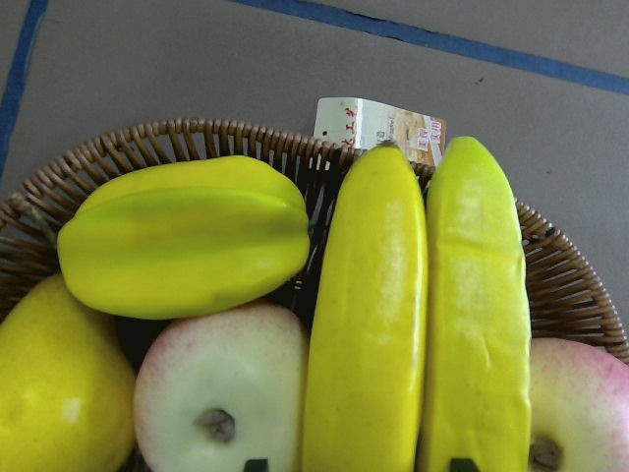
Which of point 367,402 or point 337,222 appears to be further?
point 337,222

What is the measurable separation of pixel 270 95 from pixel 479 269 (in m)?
0.15

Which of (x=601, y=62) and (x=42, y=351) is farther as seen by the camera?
(x=601, y=62)

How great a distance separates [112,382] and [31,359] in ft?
0.09

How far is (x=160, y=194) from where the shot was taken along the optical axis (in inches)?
6.51

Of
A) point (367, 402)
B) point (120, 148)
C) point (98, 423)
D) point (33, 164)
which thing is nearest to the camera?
point (367, 402)

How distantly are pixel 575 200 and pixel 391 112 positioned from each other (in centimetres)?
11.6

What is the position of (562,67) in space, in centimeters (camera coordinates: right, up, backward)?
(14.2, 9.6, -26.1)

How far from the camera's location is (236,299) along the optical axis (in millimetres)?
171

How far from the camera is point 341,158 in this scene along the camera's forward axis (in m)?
0.20

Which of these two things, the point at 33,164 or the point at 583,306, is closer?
the point at 583,306

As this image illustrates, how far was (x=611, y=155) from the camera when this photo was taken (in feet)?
0.85

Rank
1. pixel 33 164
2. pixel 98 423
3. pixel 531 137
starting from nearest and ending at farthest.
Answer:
1. pixel 98 423
2. pixel 33 164
3. pixel 531 137

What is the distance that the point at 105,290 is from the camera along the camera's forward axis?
0.17 m

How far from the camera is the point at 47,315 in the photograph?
178 mm

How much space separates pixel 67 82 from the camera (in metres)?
0.24

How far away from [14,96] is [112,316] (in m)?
0.14

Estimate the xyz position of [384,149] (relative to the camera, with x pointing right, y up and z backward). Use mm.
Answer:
(27, 33, -175)

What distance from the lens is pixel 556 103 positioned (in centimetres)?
25.9

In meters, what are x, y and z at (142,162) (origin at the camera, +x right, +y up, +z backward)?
(-0.078, 0.032, -0.206)

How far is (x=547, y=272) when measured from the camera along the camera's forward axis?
0.702ft

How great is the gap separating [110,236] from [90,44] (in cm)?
13.2

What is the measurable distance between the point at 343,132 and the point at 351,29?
0.06 m
